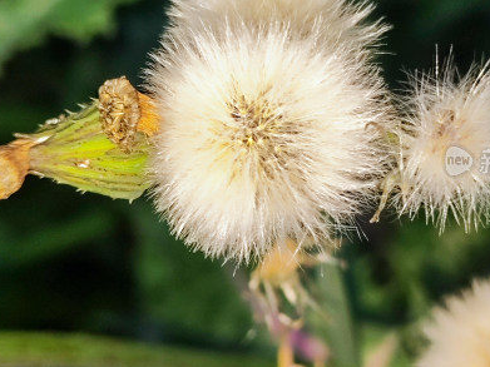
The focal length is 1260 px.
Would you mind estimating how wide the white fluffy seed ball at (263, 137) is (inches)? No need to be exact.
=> 1 inch.
